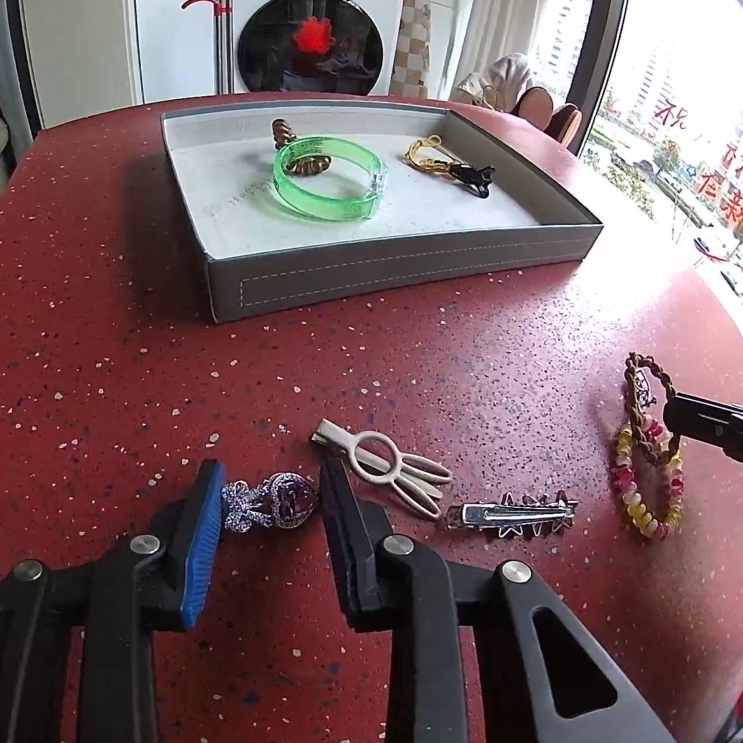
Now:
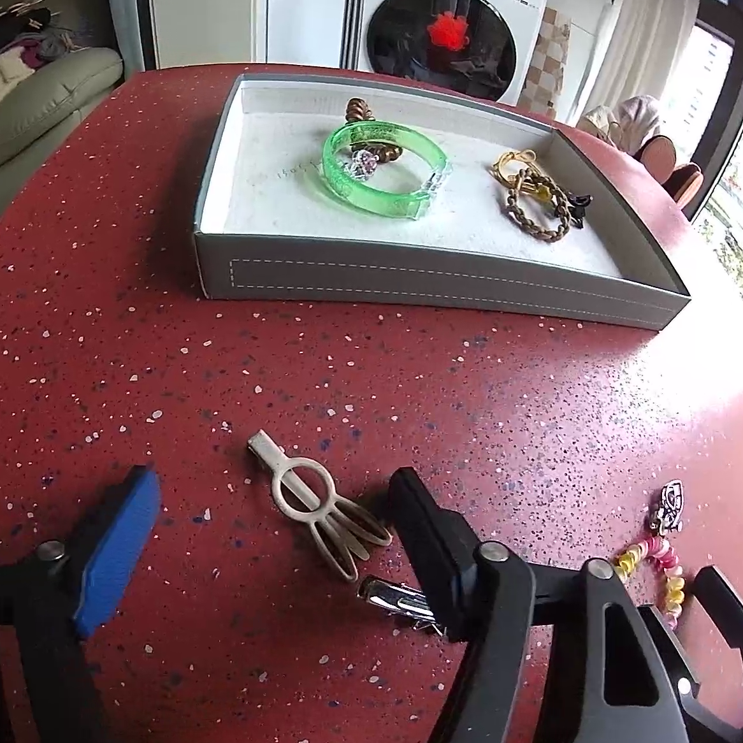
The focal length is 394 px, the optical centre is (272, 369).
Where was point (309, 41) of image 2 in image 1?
[182, 73]
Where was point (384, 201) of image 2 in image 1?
[340, 208]
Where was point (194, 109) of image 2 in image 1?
[116, 156]
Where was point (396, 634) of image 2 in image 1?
[487, 548]
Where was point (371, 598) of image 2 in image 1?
[465, 520]
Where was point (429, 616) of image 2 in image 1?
[514, 518]
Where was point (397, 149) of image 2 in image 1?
[327, 158]
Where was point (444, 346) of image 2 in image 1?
[426, 315]
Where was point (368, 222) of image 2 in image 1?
[330, 228]
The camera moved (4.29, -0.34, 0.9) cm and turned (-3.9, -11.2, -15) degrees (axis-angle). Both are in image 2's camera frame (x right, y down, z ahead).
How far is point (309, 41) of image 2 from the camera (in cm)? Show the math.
Match in image 1: (182, 73)
Lens distortion: too large to triangulate
Depth ≈ 92.4 cm
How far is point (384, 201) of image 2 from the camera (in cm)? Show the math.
Match in image 1: (340, 208)
Lens distortion: too large to triangulate
Depth ≈ 18.0 cm
